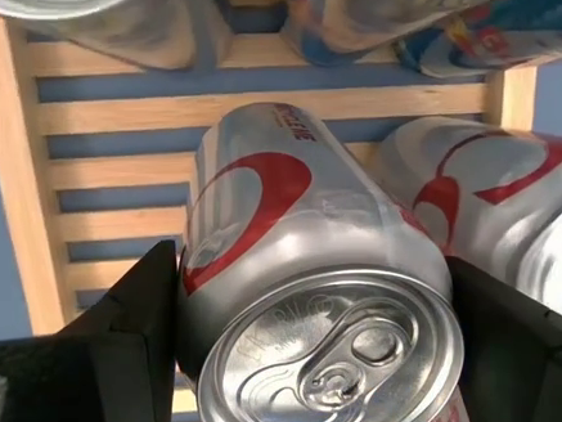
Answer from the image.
What's the camera-distance offset of the spot at pixel x=461, y=157 beyond the spot at pixel x=281, y=349? Answer in inches. Answer in a sentence. Behind the spot at pixel x=281, y=349, at a greater camera distance, sits the spot at pixel x=461, y=157, by 2.0 inches.
Depth reading at the spot at pixel x=18, y=202? Answer in inches. Answer in a sentence. From where the picture was taken, the spot at pixel x=18, y=202 is about 7.7 inches away.
Estimate the camera's range to the spot at pixel x=210, y=247. Answer in inches. Answer in a sentence. The z-distance from the camera to the spot at pixel x=210, y=247 is 3.2 inches.
What depth would a depth sensor at the camera report for the spot at pixel x=50, y=66? Answer in inches. Answer in a sentence. The camera sees the spot at pixel x=50, y=66 at a depth of 7.7 inches.
Depth estimate for the spot at pixel x=176, y=336, please. Answer in inches. Answer in a sentence. The z-distance from the camera to the spot at pixel x=176, y=336 is 3.3 inches.
dist the spot at pixel x=300, y=106 to the spot at pixel x=281, y=349? Answer in inches. Answer in a sentence. The distance separating the spot at pixel x=300, y=106 and the spot at pixel x=281, y=349 is roughly 5.9 inches.
